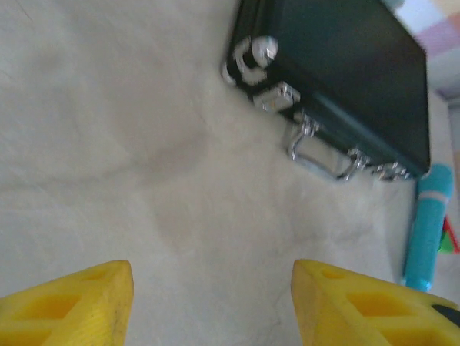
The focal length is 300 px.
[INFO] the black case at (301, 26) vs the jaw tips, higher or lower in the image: Higher
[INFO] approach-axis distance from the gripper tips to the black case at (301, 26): 22.6cm
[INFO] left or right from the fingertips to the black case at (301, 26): Right
